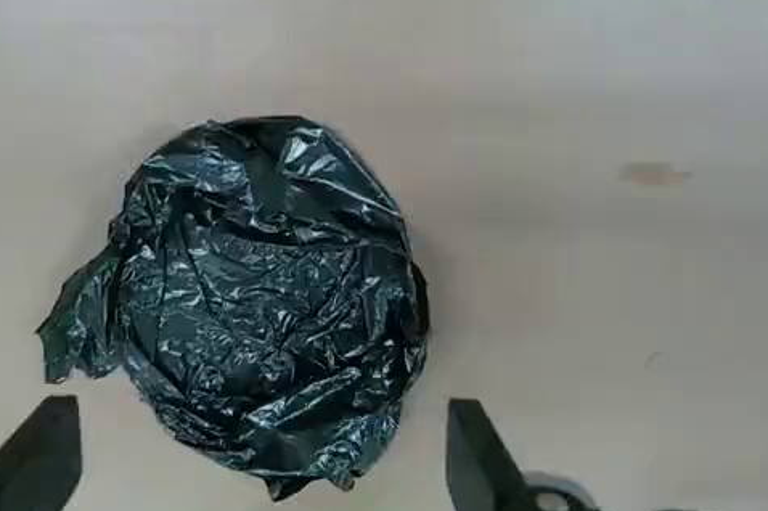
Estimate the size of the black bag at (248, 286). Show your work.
Real span ≈ 33.2 cm
Edges: (116, 217), (417, 375)
Apparent span = √((417 - 116)² + (375 - 217)²) = 340 px
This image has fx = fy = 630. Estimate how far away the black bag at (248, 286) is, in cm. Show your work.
Depth = focal length · real span / apparent span = 630 · 33.2 / 340 = 61.5 cm
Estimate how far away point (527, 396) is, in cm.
67.8
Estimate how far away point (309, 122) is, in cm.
58.6
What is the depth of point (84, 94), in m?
0.596
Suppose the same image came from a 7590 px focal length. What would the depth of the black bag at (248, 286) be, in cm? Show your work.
Depth = focal length · real span / apparent span = 7590 · 33.2 / 340 = 741.1 cm
